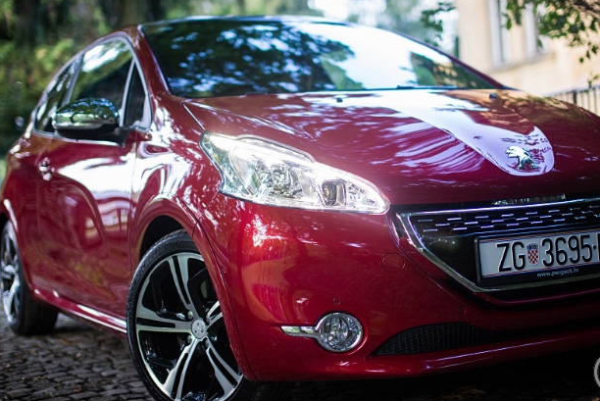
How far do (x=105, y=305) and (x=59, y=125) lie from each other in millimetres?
837

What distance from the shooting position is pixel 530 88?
659 inches

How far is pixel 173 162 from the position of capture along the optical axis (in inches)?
137

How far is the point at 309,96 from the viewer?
383cm

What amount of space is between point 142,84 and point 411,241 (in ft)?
5.50

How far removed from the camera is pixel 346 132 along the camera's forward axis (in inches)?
129

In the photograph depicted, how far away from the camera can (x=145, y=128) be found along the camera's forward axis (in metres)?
3.82

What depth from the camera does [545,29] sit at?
17.0 ft

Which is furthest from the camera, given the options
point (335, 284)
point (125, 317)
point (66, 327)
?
point (66, 327)

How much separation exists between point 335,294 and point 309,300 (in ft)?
0.29

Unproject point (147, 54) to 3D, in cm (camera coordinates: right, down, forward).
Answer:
(-69, -66, 418)

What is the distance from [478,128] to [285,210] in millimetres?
869

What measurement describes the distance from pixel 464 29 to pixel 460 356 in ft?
52.8

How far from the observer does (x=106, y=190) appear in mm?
4027

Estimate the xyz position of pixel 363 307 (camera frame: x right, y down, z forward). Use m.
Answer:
(0.20, 0.34, 2.92)

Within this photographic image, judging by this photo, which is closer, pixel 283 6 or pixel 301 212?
pixel 301 212

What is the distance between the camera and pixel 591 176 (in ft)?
10.5

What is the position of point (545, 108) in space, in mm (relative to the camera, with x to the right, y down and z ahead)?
(1015, -381, 3771)

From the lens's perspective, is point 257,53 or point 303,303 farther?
point 257,53

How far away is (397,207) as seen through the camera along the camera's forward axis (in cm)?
294

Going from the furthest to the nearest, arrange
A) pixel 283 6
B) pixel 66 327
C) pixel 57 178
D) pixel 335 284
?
pixel 283 6
pixel 66 327
pixel 57 178
pixel 335 284

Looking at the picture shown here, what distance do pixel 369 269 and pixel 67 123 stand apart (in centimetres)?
180
